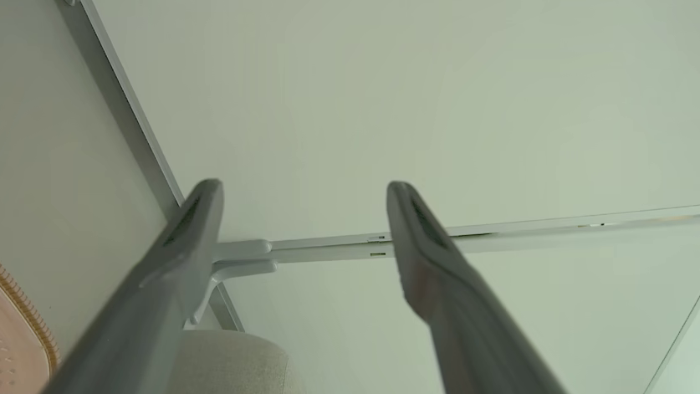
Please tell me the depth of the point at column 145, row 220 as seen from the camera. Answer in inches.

It's roughly 32.1 in from the lens.

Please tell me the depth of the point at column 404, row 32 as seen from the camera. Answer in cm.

Around 64.1 cm.

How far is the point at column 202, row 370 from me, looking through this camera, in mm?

Roughly 635 mm from the viewpoint.

